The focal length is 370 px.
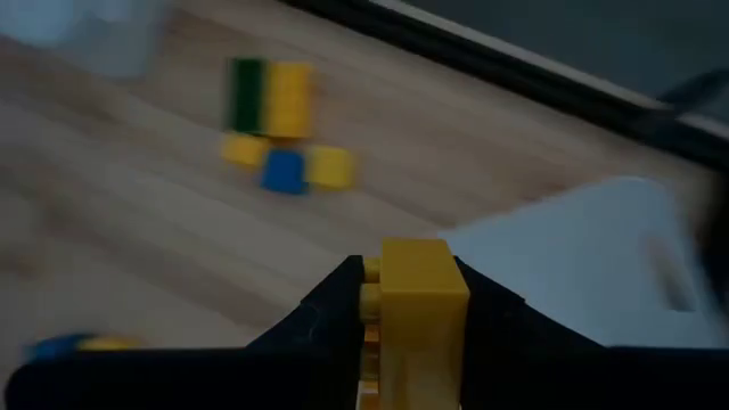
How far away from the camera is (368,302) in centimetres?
8.0

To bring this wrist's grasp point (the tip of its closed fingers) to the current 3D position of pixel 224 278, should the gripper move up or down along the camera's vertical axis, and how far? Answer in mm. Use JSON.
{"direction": "down", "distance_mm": 42}

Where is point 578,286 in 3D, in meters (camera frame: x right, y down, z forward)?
(0.172, 0.065, 0.302)

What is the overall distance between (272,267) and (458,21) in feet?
0.88

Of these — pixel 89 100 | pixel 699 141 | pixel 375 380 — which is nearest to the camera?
pixel 375 380

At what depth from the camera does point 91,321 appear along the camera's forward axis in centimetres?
31.2

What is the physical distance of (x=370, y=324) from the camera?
0.270 feet

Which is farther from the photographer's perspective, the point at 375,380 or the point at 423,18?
the point at 423,18

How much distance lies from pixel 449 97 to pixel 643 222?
0.19m

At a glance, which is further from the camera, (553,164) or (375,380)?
(553,164)

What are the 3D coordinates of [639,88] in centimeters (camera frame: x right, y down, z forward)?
(23.9, -10.5, 32.3)

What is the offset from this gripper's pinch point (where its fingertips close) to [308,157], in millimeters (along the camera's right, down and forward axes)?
(-58, -57, 179)

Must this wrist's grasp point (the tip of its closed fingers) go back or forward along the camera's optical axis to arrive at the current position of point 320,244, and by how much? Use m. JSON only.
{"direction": "forward", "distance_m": 0.203}

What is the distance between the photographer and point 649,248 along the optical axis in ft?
0.99

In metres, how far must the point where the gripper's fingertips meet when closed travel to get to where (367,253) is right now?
0.20

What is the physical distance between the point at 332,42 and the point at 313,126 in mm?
78

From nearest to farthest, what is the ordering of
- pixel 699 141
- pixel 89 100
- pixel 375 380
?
pixel 375 380 → pixel 699 141 → pixel 89 100

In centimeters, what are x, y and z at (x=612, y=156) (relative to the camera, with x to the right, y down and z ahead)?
(20.7, -4.3, 31.2)

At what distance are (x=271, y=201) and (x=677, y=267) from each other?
1.122 ft

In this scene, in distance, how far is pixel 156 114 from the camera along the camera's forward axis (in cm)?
32.5

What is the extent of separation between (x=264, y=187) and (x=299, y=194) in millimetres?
35

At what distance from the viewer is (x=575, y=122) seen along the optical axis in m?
0.32

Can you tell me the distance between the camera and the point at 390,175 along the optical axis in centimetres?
31.6

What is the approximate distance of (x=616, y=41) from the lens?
340 mm

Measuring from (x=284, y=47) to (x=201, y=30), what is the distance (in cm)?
7.8

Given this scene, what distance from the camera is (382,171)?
0.32 m

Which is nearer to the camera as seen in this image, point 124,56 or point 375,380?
point 375,380
